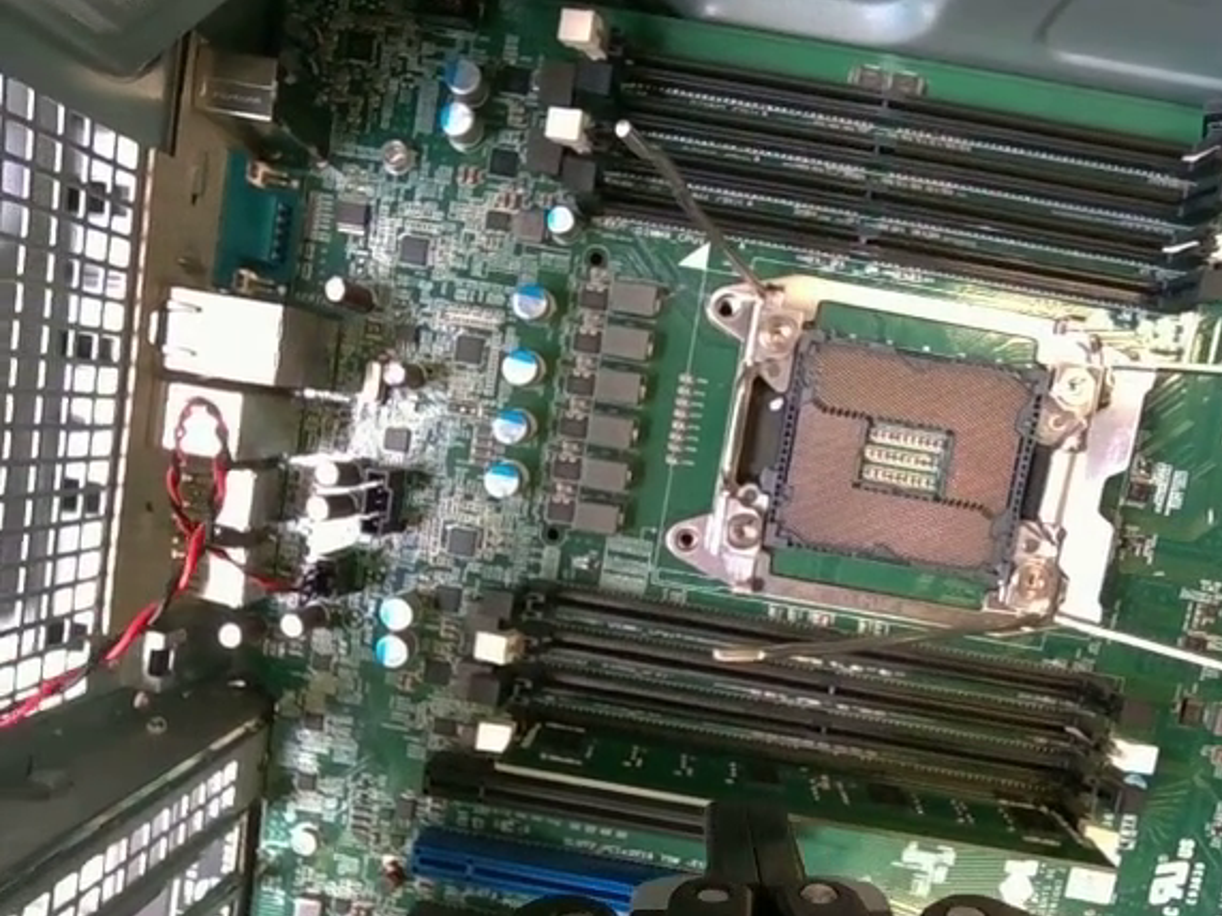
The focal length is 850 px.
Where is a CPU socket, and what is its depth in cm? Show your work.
Location: (925, 463)
Edge pixels: (728, 426), (1101, 490)
Apparent size = √((1101 - 728)² + (490 - 426)²) = 378 px
Physical size ≈ 8.6 cm
Distance = focal length · physical size / apparent size = 850 · 8.6 / 378 = 19.3 cm
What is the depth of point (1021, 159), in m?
0.192
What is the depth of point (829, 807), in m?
0.185
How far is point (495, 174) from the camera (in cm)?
19.8
